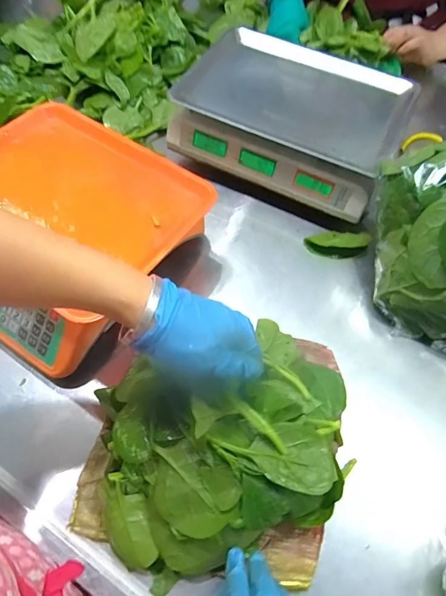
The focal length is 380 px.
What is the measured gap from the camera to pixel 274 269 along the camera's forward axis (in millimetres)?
570

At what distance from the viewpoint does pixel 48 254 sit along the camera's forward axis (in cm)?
24.5

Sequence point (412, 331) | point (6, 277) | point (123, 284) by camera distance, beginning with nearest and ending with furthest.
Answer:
point (6, 277) < point (123, 284) < point (412, 331)

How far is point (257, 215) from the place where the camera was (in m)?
0.614

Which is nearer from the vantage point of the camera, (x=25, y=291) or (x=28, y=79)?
(x=25, y=291)

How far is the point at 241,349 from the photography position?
1.033 ft

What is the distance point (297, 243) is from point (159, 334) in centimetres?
37.9

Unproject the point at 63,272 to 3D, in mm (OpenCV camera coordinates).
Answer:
(-104, -17, 248)

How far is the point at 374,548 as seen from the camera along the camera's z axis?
15.75 inches

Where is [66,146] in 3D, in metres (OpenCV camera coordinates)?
(-0.213, -0.206, 0.521)

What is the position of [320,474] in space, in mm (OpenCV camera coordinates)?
(89, 161, 348)

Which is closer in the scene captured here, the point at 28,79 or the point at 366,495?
the point at 366,495

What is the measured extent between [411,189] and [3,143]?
20.66 inches

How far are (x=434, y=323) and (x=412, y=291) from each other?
55 mm

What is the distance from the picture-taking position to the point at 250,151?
1.885 ft

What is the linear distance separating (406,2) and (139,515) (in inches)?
40.90

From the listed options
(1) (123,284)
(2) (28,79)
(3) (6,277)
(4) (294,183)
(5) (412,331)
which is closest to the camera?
(3) (6,277)

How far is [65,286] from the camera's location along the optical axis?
25.1cm

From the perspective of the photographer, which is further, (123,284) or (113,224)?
(113,224)

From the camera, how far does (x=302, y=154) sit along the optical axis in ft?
1.789

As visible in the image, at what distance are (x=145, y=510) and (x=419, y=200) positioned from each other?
45.6 cm

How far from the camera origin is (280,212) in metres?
0.620

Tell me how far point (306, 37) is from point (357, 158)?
1.090 feet
